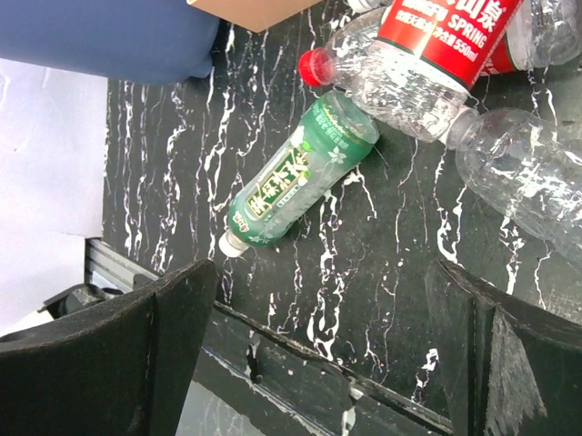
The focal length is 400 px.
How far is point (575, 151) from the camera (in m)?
0.227
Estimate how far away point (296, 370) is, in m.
0.446
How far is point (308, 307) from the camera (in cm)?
42.8
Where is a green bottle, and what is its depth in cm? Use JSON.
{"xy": [331, 141], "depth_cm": 32.4}
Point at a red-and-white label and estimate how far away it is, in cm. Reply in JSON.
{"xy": [449, 31], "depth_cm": 19.4}
